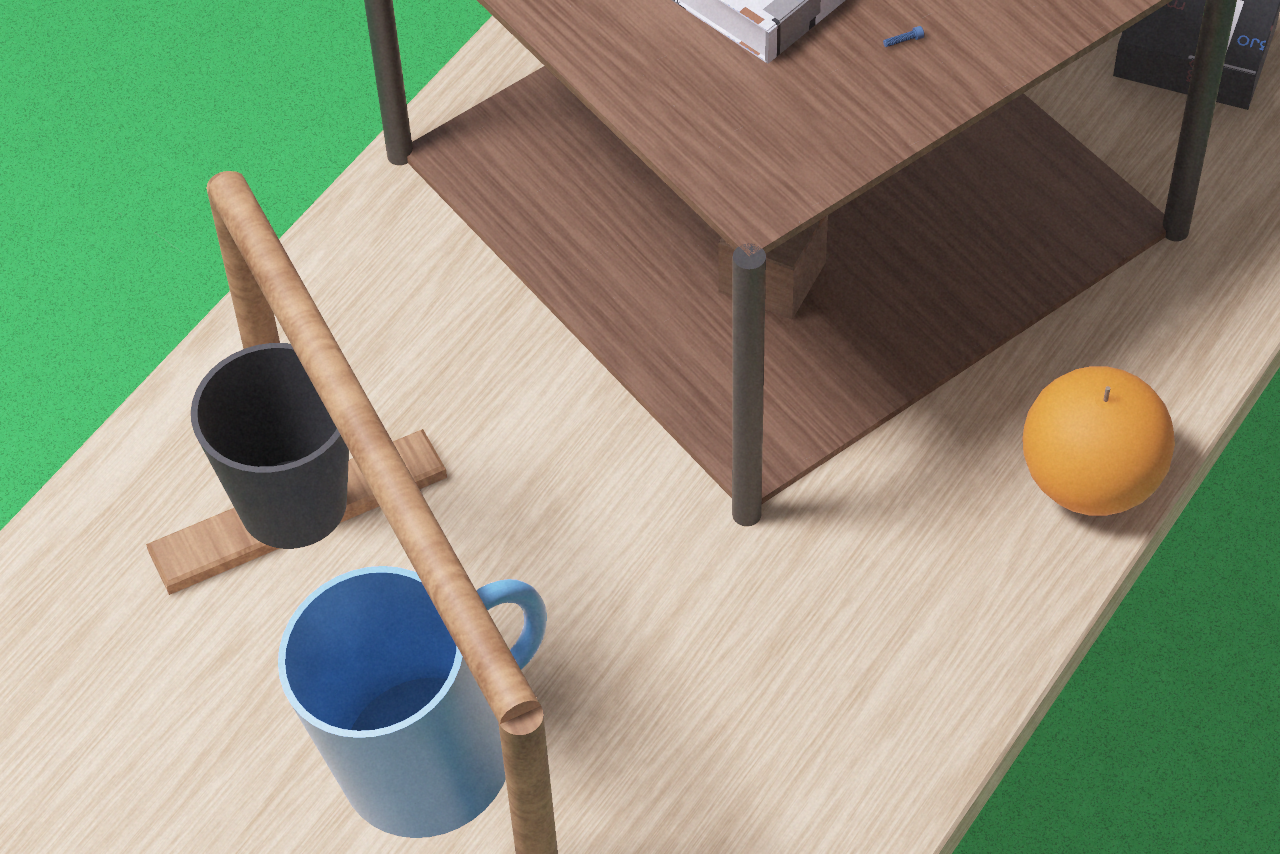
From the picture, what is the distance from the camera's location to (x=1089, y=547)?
147.9 centimetres

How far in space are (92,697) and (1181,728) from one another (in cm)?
98.0

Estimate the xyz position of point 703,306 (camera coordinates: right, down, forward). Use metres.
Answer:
(0.035, -0.067, 1.572)

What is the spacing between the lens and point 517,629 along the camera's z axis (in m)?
1.46

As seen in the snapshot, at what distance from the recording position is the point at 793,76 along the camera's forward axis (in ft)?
4.55

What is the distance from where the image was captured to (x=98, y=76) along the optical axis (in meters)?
2.55

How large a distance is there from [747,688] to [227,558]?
0.28m

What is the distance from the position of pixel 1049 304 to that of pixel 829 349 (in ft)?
0.42

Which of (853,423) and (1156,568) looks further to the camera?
(1156,568)

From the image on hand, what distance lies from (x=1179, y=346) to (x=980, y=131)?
184 mm

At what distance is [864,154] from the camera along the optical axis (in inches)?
53.40

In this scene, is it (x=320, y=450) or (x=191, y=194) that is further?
(x=191, y=194)

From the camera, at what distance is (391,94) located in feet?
5.24

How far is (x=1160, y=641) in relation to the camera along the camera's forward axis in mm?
2177

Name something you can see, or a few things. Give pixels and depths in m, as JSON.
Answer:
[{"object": "bolt", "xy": [905, 36], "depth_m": 1.395}, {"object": "mug", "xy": [384, 677], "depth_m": 1.252}]

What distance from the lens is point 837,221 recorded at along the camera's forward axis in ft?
5.27

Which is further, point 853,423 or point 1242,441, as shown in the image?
point 1242,441

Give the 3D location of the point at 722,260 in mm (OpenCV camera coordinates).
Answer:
(45, -92, 1551)
